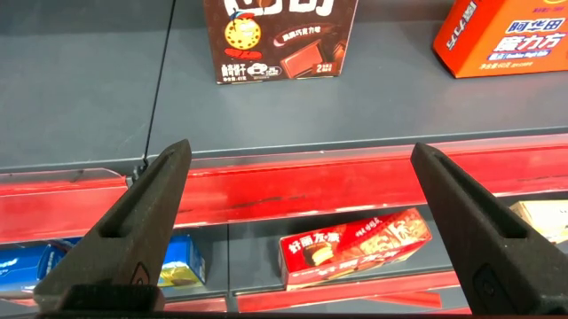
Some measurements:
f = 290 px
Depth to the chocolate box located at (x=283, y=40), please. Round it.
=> The camera sees the chocolate box located at (x=283, y=40) at a depth of 18 cm.
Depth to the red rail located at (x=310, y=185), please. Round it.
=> The camera sees the red rail located at (x=310, y=185) at a depth of 19 cm.
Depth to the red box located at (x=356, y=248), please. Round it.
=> The camera sees the red box located at (x=356, y=248) at a depth of 45 cm.
